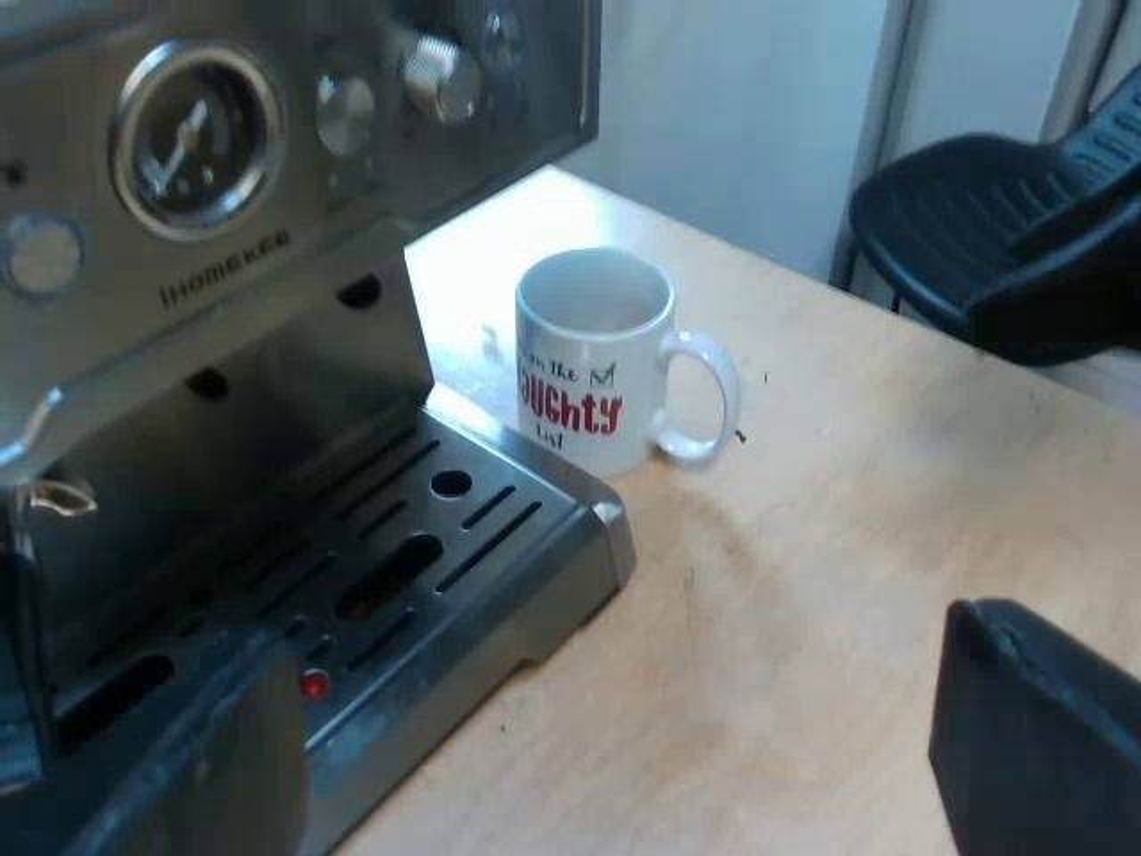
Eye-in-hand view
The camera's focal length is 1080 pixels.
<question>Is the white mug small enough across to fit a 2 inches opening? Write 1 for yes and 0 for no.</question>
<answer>0</answer>
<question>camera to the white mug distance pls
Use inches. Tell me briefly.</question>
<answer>The depth is 20.3 inches.</answer>
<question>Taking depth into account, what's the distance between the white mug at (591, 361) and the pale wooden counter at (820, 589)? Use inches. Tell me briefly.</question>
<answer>Around 6.2 inches.</answer>
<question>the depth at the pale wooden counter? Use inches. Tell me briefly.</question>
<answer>It's 20.7 inches away.</answer>
